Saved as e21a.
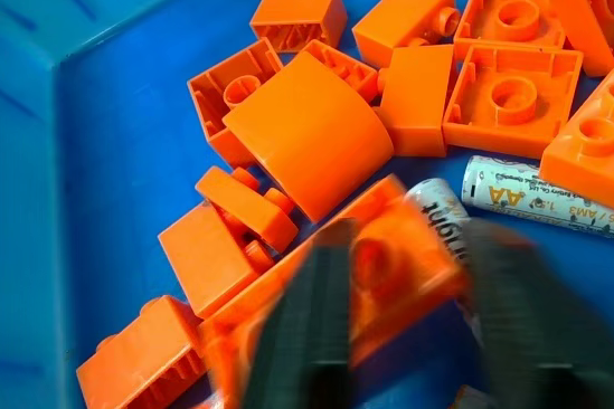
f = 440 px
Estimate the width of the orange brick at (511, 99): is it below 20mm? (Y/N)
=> N
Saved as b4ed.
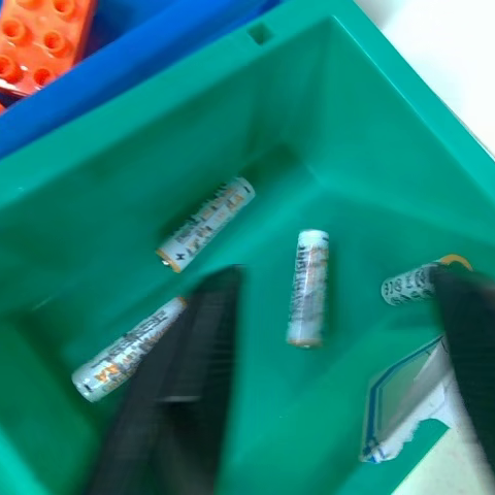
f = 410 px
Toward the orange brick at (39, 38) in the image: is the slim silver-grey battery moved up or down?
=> up
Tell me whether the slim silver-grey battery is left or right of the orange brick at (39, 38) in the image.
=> right
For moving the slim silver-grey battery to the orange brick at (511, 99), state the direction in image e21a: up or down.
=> up
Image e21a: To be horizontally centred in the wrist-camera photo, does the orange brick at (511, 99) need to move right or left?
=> left
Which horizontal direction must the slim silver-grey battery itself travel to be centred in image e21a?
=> left
